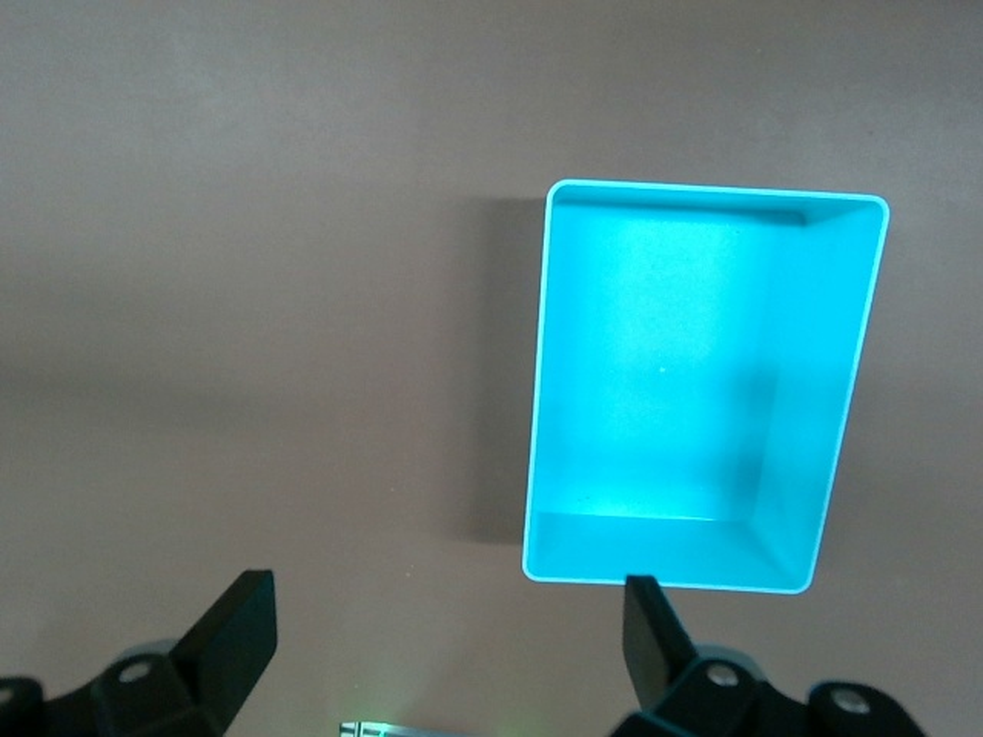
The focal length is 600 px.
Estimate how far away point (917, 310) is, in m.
0.529
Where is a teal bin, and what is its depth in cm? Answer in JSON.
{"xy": [704, 310], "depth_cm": 53.2}
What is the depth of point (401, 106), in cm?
49.8
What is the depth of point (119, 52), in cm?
49.3
